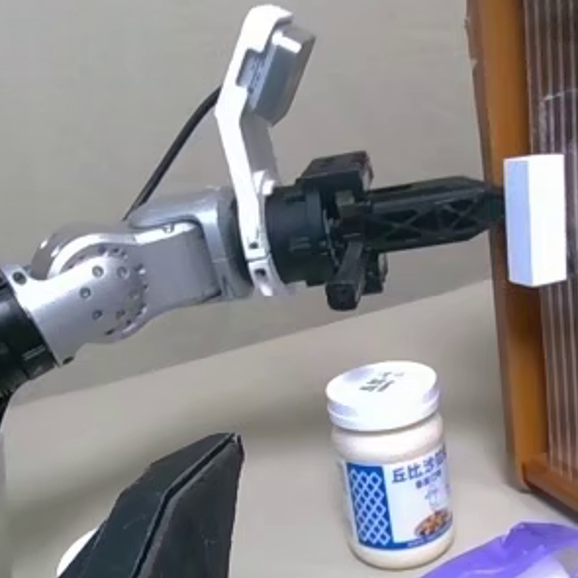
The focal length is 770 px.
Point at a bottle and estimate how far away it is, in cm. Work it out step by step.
Pixel: (383, 404)
Endpoints: (378, 363), (404, 567)
Size in pixels = sqrt((404 - 378)^2 + (567 - 363)^2) = 206 px
Actual size: about 10.4 cm
Distance = focal length * actual size / size in pixels = 770 * 10.4 / 206 = 38.9 cm
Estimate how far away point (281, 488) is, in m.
0.47
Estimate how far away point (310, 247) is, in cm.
35.2
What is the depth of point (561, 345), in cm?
36.9
